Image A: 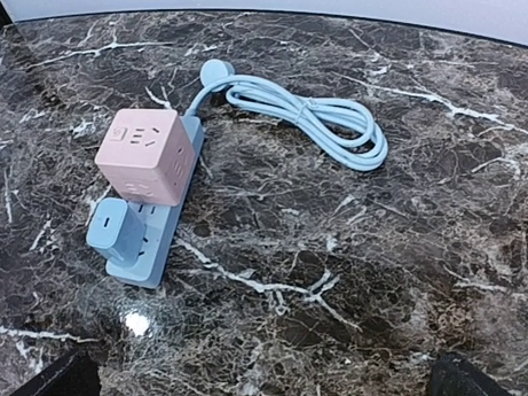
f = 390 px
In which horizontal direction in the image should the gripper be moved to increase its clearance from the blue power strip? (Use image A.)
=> Right
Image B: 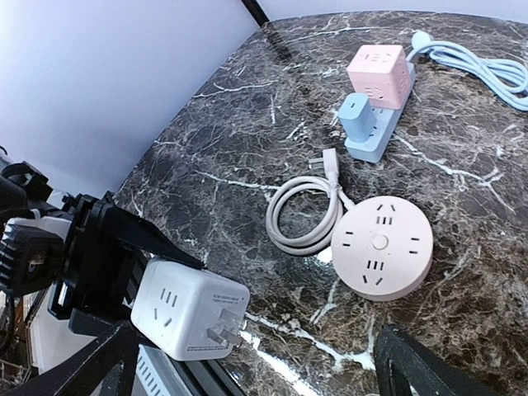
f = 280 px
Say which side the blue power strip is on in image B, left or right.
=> Right
